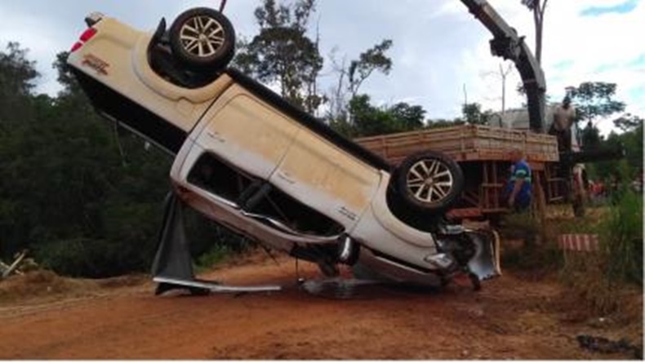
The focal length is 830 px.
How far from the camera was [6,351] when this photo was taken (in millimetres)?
7094

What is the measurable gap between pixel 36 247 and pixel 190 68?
27.1m

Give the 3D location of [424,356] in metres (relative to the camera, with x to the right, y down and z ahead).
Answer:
(0.78, 1.35, 6.36)

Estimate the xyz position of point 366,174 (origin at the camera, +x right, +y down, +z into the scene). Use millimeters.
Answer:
(459, -76, 8508)

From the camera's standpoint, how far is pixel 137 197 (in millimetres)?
33031

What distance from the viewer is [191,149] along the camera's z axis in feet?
27.5

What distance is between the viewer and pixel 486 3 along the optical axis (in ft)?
51.4

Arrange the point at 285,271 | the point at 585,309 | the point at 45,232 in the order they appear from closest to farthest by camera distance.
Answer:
the point at 585,309 < the point at 285,271 < the point at 45,232

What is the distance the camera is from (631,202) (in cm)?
836

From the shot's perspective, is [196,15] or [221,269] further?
[221,269]

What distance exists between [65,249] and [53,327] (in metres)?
23.9

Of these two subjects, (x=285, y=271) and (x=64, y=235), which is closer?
(x=285, y=271)

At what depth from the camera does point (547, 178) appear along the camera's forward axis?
14352 mm

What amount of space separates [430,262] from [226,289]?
2.42 meters

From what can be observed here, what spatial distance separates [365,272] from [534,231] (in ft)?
8.83

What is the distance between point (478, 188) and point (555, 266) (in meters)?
1.65

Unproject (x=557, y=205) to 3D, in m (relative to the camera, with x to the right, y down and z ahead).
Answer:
(3.90, 0.39, 13.72)

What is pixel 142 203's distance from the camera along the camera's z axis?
3216 centimetres

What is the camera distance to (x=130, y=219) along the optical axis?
1203 inches

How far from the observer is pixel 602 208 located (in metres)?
9.14

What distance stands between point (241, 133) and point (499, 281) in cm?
417

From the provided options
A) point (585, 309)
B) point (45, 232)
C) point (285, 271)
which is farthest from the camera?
point (45, 232)

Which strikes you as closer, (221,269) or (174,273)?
(174,273)
